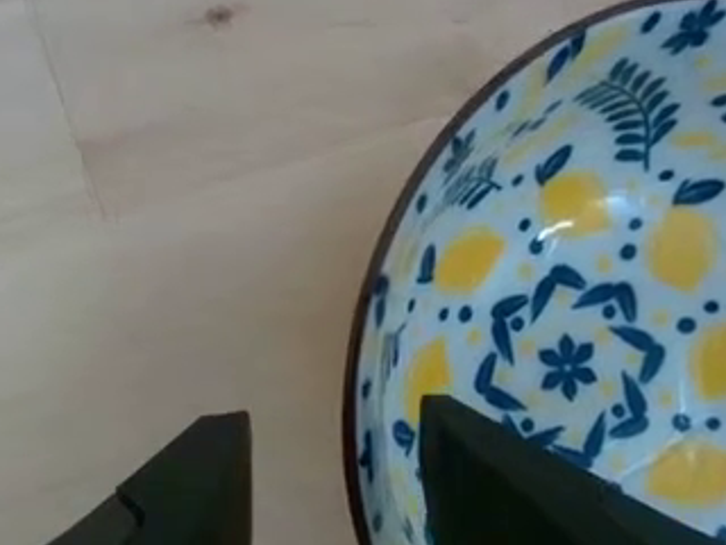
what depth is the spot at x=73, y=516 at
It's about 13.9 cm away.

Tell me the distance from the camera to the spot at x=708, y=375.
Estimated at 15.2 cm.

Is the spot at x=427, y=28 at less than 10 cm from the camera? Return a boolean.
False

